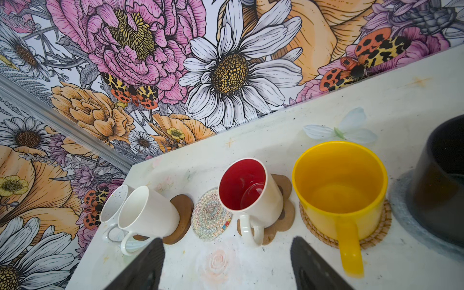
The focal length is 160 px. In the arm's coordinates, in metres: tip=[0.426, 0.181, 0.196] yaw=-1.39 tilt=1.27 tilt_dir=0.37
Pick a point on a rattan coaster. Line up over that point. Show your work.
Rattan coaster: pixel (374, 241)
Where the gripper would land: (300, 283)
Error right in the image ≈ 0.098 m
Error up in the image ≈ 0.031 m
Image right, in the arm's axes = (cos(yaw), sin(yaw)) = (cos(-1.39), sin(-1.39)) = (0.180, -0.984)
Image up, in the arm's axes = (-sin(yaw), cos(yaw)) = (0.984, 0.180)
Move = error right × image right + error up × image up = 0.098 × (0.180, -0.984) + 0.031 × (0.984, 0.180) = (0.048, -0.091) m
Goal = tip + move = (0.426, 0.181) + (0.048, -0.091) = (0.474, 0.090) m
Length of the move = √(0.048² + (-0.091)²) = 0.103 m
Lined up to begin with (within 0.02 m)? 0.103 ≥ 0.02, so no
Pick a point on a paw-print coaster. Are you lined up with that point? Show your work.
Paw-print coaster: pixel (283, 213)
Where the gripper would land: (300, 283)
Error right in the image ≈ 0.002 m
Error up in the image ≈ 0.086 m
Image right, in the arm's axes = (cos(yaw), sin(yaw)) = (cos(-1.39), sin(-1.39)) = (0.180, -0.984)
Image up, in the arm's axes = (-sin(yaw), cos(yaw)) = (0.984, 0.180)
Move = error right × image right + error up × image up = 0.002 × (0.180, -0.984) + 0.086 × (0.984, 0.180) = (0.085, 0.014) m
Goal = tip + move = (0.426, 0.181) + (0.085, 0.014) = (0.511, 0.195) m
Length of the move = √(0.085² + 0.014²) = 0.086 m
Lined up (within 0.02 m)? 0.086 ≥ 0.02, so no
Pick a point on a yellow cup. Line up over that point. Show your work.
Yellow cup: pixel (339, 191)
Where the gripper would land: (300, 283)
Error right in the image ≈ 0.087 m
Error up in the image ≈ 0.092 m
Image right, in the arm's axes = (cos(yaw), sin(yaw)) = (cos(-1.39), sin(-1.39)) = (0.180, -0.984)
Image up, in the arm's axes = (-sin(yaw), cos(yaw)) = (0.984, 0.180)
Move = error right × image right + error up × image up = 0.087 × (0.180, -0.984) + 0.092 × (0.984, 0.180) = (0.106, -0.069) m
Goal = tip + move = (0.426, 0.181) + (0.106, -0.069) = (0.532, 0.112) m
Length of the move = √(0.106² + (-0.069)²) = 0.126 m
Lined up to begin with (within 0.02 m)? 0.126 ≥ 0.02, so no
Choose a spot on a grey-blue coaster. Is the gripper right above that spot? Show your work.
Grey-blue coaster: pixel (402, 200)
Where the gripper would land: (300, 283)
Error right in the image ≈ 0.146 m
Error up in the image ≈ 0.067 m
Image right, in the arm's axes = (cos(yaw), sin(yaw)) = (cos(-1.39), sin(-1.39)) = (0.180, -0.984)
Image up, in the arm's axes = (-sin(yaw), cos(yaw)) = (0.984, 0.180)
Move = error right × image right + error up × image up = 0.146 × (0.180, -0.984) + 0.067 × (0.984, 0.180) = (0.092, -0.132) m
Goal = tip + move = (0.426, 0.181) + (0.092, -0.132) = (0.518, 0.049) m
Length of the move = √(0.092² + (-0.132)²) = 0.161 m
Lined up (within 0.02 m)? 0.161 ≥ 0.02, so no
